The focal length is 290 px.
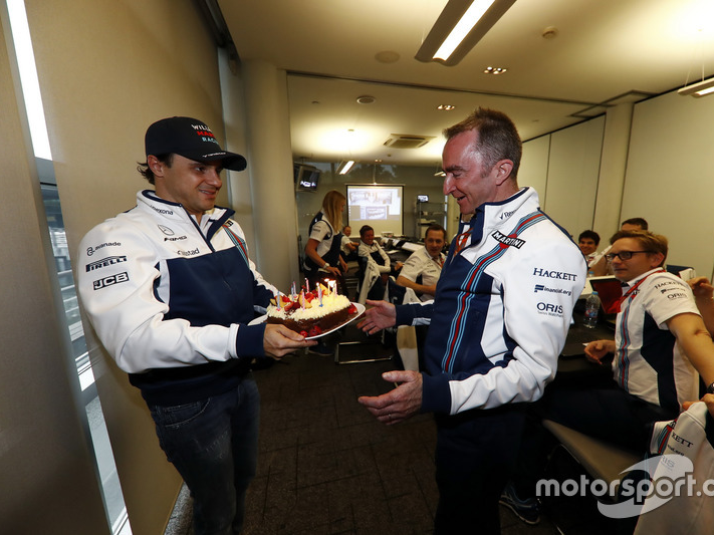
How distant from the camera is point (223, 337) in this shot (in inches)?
37.6

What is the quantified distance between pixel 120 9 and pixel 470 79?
14.0 feet

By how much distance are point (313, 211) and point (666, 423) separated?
35.4 feet

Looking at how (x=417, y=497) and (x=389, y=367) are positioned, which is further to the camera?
(x=389, y=367)

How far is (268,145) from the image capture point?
155 inches

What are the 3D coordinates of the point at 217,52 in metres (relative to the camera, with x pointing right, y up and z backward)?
(-1.65, 2.58, -3.64)

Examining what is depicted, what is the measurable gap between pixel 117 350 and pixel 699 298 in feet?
11.1

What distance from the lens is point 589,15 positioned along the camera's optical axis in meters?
2.77

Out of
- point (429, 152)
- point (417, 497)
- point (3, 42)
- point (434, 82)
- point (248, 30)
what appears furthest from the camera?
point (429, 152)

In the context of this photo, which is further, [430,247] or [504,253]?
[430,247]

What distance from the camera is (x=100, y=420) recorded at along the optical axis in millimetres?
1343

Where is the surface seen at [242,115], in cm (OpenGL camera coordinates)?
(-151, 203, -403)

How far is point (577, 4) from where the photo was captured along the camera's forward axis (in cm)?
262

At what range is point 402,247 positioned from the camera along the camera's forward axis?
799 cm

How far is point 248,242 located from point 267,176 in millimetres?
924

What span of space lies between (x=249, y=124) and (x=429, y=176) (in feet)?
29.9

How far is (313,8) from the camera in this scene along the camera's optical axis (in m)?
2.80

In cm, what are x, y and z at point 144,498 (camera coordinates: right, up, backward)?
(-105, -115, -153)

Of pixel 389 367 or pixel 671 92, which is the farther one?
pixel 671 92

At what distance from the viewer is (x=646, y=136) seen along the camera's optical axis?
5.00 m

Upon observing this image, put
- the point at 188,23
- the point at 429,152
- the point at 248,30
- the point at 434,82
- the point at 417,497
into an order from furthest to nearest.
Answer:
the point at 429,152, the point at 434,82, the point at 248,30, the point at 188,23, the point at 417,497

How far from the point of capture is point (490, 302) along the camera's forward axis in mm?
1011

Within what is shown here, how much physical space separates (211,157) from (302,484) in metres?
2.09
